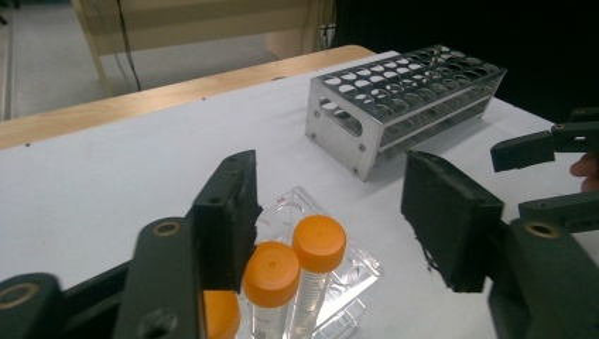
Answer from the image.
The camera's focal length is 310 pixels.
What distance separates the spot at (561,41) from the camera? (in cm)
roughly 78.8 centimetres
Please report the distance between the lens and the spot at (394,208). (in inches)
roughly 11.6 inches
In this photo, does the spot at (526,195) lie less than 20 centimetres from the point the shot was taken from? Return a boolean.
false
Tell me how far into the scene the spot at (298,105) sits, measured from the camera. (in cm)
roughly 42.6 centimetres
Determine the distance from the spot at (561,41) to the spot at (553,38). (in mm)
roughly 21 millimetres
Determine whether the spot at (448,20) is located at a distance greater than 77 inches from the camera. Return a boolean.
false
